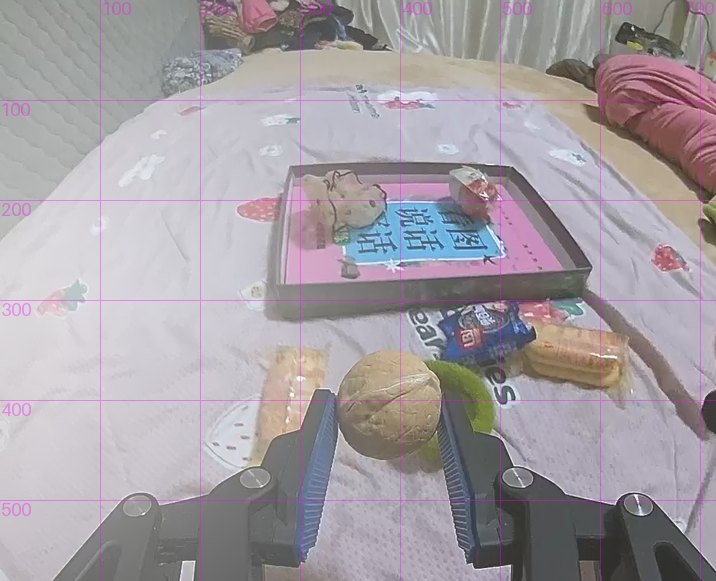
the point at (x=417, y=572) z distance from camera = 6.9 inches
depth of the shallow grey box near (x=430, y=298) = 13.7 inches
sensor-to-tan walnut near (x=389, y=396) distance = 4.1 inches
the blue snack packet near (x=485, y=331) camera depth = 11.2 inches
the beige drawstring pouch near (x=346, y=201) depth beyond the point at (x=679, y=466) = 7.9 inches
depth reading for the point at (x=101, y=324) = 12.2 inches
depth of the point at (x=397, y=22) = 81.6 inches
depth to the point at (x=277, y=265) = 13.9 inches
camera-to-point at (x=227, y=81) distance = 41.9 inches
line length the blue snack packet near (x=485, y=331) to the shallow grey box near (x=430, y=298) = 3.0 inches
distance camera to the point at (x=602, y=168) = 23.6 inches
